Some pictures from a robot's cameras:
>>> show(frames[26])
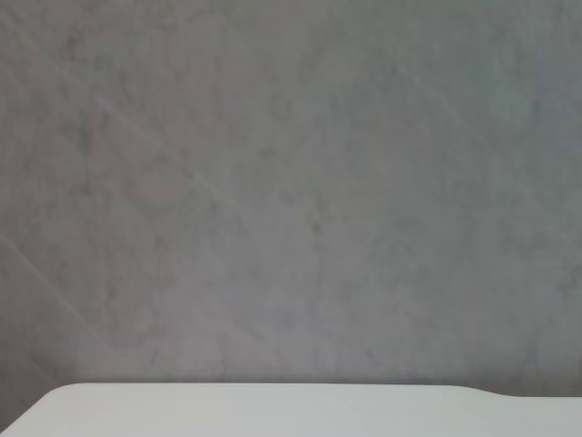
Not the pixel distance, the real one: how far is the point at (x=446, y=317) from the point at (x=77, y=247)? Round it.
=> 0.38 m
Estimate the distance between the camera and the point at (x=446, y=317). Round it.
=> 0.60 m
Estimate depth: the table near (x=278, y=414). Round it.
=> 0.54 m
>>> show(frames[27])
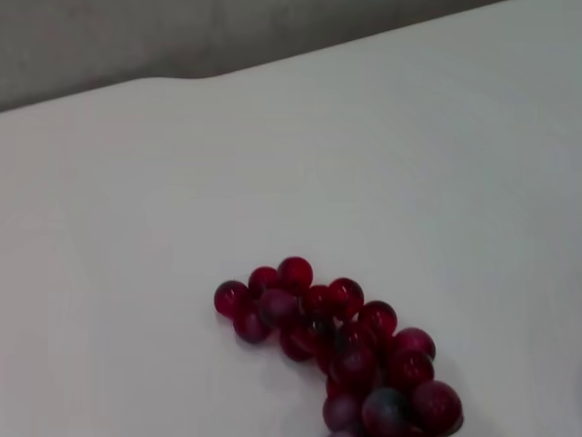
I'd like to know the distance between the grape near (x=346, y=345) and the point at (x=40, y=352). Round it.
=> 0.16 m
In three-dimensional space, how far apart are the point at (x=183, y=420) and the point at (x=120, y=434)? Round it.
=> 0.03 m
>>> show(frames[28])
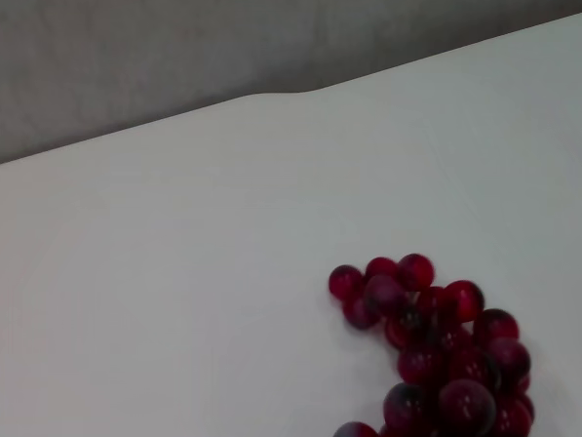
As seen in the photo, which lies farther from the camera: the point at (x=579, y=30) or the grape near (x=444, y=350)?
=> the point at (x=579, y=30)
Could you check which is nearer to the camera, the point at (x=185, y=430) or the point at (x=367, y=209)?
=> the point at (x=185, y=430)
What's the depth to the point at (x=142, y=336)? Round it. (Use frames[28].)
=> 0.33 m
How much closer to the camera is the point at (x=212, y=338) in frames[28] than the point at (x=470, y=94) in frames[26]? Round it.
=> 0.24 m
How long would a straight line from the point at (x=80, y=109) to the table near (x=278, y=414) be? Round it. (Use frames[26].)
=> 0.34 m
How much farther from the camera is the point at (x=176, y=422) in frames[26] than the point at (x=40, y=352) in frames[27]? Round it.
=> 0.22 m
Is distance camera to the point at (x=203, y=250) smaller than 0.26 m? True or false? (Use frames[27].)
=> false
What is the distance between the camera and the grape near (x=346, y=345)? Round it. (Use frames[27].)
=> 0.26 m
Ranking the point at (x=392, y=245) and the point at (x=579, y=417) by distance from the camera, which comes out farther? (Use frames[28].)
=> the point at (x=392, y=245)
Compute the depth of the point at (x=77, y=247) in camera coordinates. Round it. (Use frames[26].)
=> 0.60 m
